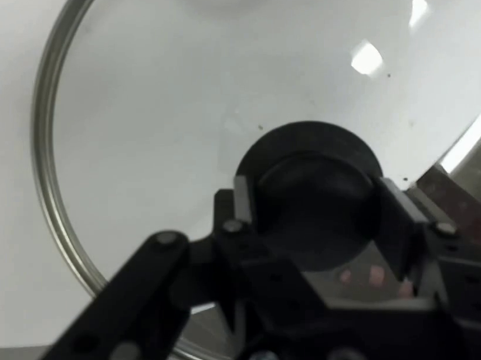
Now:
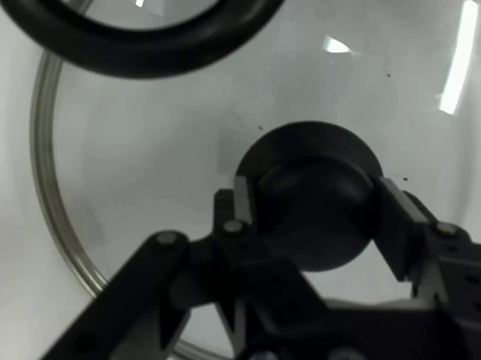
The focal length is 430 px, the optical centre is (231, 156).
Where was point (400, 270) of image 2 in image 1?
on the gripper
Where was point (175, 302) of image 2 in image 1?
on the gripper
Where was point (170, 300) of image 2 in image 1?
on the gripper
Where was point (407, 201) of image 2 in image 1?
on the gripper
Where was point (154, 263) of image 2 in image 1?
on the gripper
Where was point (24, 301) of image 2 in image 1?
out of view
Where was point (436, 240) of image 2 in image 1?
on the gripper
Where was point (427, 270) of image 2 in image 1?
on the gripper
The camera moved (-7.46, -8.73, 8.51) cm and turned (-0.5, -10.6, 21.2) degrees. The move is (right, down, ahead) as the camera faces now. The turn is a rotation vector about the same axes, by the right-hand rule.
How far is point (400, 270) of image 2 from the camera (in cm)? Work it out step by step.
Match in image 1: it moves with the camera, so can't triangulate
Depth by eye ≈ 14.0 cm
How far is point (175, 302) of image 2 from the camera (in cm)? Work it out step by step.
Match in image 1: it moves with the camera, so can't triangulate
Depth by eye ≈ 11.2 cm
